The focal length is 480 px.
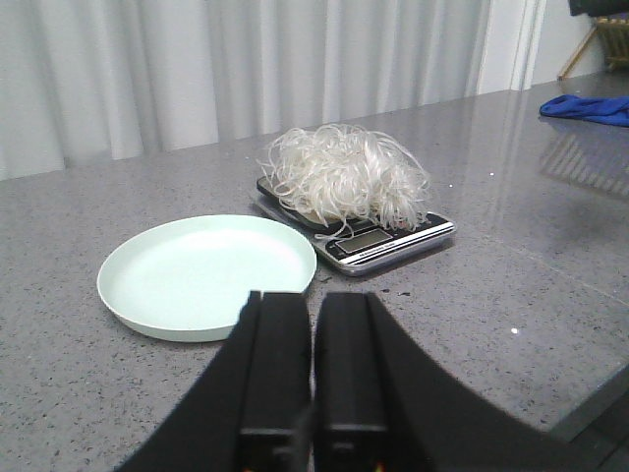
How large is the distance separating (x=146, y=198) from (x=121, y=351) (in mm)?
283

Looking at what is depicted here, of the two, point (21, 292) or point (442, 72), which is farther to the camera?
point (442, 72)

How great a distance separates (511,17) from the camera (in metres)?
1.11

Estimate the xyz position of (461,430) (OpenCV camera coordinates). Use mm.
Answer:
(20, 29, 65)

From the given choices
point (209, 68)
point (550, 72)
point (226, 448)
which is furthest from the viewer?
point (550, 72)

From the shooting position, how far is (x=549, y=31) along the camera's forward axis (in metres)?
1.21

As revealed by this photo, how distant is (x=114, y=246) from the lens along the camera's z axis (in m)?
0.49

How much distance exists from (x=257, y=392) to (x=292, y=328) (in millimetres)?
20

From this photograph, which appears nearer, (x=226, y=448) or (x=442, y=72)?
(x=226, y=448)

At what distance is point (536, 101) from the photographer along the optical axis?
42.62 inches

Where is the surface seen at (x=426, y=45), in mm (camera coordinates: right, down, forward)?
(230, -351, 1008)

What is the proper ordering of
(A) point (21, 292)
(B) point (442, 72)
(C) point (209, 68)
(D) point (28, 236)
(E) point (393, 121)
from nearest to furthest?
(A) point (21, 292) → (D) point (28, 236) → (C) point (209, 68) → (E) point (393, 121) → (B) point (442, 72)

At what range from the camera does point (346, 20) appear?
0.88 metres

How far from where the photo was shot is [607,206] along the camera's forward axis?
1.904 feet

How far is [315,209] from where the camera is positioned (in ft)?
1.47

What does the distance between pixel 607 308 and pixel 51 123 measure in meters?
0.68

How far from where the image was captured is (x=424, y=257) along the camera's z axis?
18.58 inches

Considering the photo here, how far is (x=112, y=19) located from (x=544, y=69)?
107.0cm

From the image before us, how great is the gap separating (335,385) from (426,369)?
16 mm

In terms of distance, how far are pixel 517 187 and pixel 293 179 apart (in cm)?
32.3

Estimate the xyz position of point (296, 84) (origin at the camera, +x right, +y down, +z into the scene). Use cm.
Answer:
(-3.5, -23.6, 87.5)

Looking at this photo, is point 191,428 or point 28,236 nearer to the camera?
point 191,428

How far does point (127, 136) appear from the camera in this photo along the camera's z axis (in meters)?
0.72
